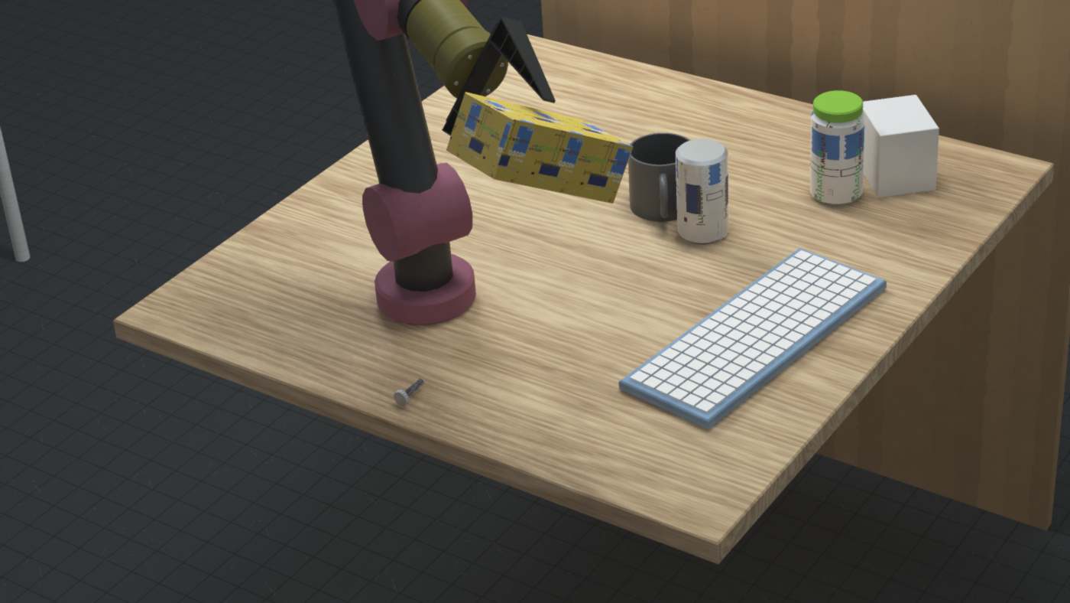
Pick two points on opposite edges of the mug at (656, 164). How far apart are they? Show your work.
Actual span: about 12.2 cm
Opposite edges: (646, 220), (662, 132)
Apparent span = sqrt((662 - 646)^2 + (220 - 132)^2) = 89 px
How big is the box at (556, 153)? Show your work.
Actual span: about 18.4 cm
Opposite edges: (452, 129), (624, 169)
Apparent span = sqrt((624 - 452)^2 + (169 - 129)^2) = 177 px
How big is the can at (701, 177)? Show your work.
Actual span: about 13.4 cm
Opposite edges: (701, 138), (702, 243)
Apparent span = sqrt((702 - 701)^2 + (243 - 138)^2) = 105 px
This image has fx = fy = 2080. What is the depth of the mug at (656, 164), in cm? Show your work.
Distance = focal length * actual span / apparent span = 2080 * 12.2 / 89 = 285.1 cm
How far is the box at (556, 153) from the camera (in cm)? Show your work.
Distance = focal length * actual span / apparent span = 2080 * 18.4 / 177 = 216.2 cm
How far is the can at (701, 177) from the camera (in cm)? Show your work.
Distance = focal length * actual span / apparent span = 2080 * 13.4 / 105 = 265.4 cm
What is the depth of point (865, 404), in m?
3.293
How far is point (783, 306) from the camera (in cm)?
251.2
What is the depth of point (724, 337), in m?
2.461
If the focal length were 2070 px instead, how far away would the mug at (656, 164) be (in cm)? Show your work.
Distance = focal length * actual span / apparent span = 2070 * 12.2 / 89 = 283.8 cm
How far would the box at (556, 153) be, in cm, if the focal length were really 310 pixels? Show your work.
Distance = focal length * actual span / apparent span = 310 * 18.4 / 177 = 32.2 cm
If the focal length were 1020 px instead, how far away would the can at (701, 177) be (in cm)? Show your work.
Distance = focal length * actual span / apparent span = 1020 * 13.4 / 105 = 130.2 cm
